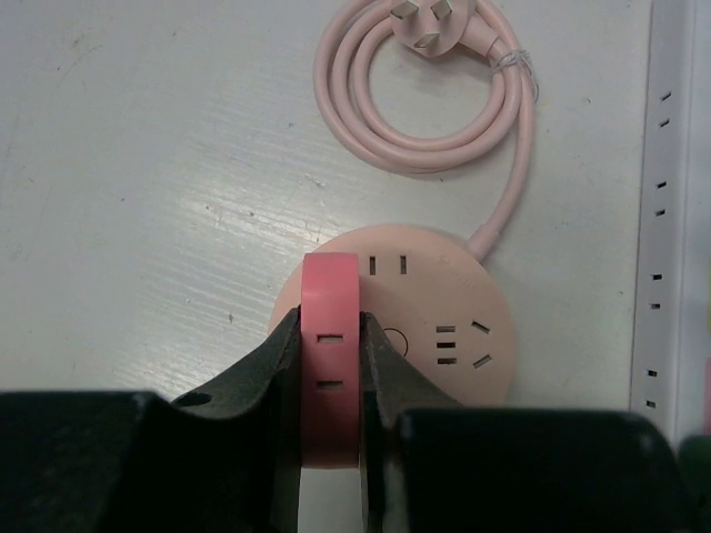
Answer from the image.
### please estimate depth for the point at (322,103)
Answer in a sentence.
The camera sees the point at (322,103) at a depth of 209 mm.

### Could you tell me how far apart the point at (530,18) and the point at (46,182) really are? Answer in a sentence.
The straight-line distance between the point at (530,18) and the point at (46,182) is 255 mm.

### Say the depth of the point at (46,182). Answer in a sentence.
Judging by eye, the point at (46,182) is 213 mm from the camera.

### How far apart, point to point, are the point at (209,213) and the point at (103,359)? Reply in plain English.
Straight-line distance, the point at (209,213) to the point at (103,359): 85 mm.

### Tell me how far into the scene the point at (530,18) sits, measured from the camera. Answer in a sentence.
Relative to the camera, the point at (530,18) sits at a depth of 217 mm.

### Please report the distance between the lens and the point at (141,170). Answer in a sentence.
From where the picture was taken, the point at (141,170) is about 212 mm away.

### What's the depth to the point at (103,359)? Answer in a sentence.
From the viewpoint of this photo, the point at (103,359) is 203 mm away.

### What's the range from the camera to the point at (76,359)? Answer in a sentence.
The distance between the lens and the point at (76,359) is 203 mm.

